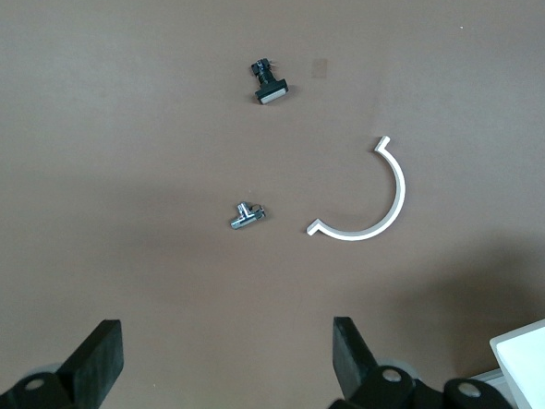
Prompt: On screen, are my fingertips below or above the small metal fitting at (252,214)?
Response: In the photo, the fingertips are below the small metal fitting at (252,214).

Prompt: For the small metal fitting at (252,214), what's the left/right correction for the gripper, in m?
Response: From here, 0.010 m to the right.

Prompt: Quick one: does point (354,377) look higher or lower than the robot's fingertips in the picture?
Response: In the picture, point (354,377) appears lower than the robot's fingertips.

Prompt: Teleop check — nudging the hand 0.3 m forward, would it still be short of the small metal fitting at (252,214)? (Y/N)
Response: Y

